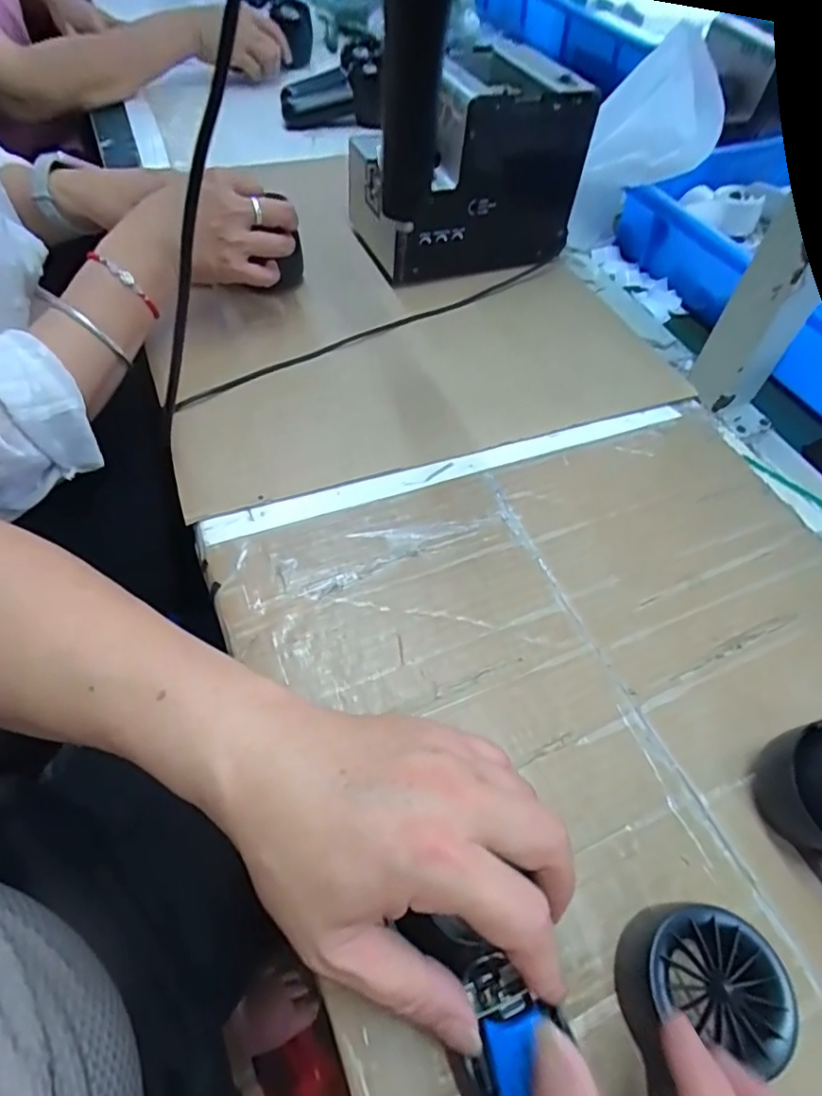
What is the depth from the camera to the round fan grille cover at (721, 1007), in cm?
24.1
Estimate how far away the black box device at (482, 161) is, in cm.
55.4
